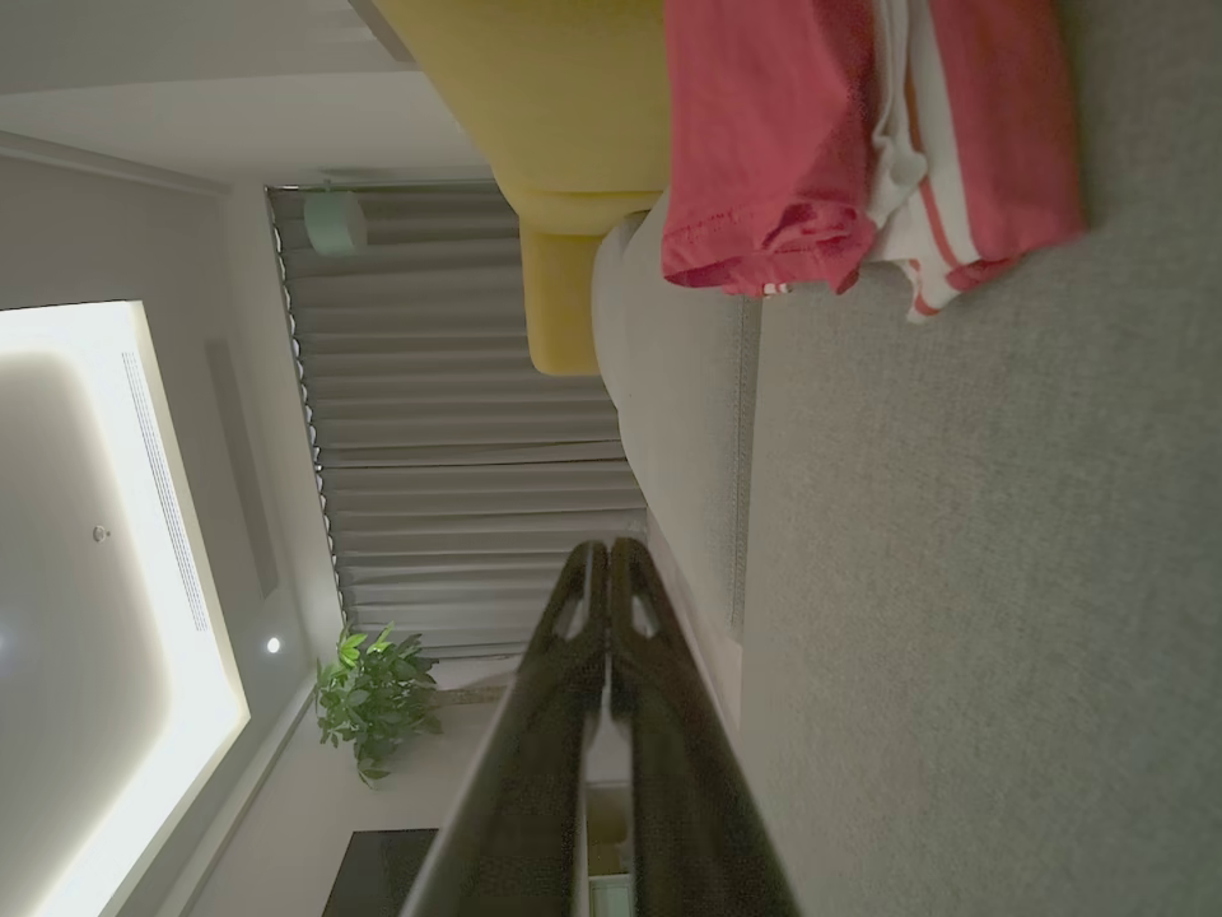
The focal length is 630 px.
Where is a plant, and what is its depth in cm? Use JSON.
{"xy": [373, 692], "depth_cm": 327.9}
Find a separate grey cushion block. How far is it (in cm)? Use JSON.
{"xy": [679, 335], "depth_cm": 68.6}
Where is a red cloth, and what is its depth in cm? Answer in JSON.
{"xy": [735, 208], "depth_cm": 22.3}
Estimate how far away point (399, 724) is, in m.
3.323
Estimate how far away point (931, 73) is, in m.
0.140
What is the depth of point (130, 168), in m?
2.426
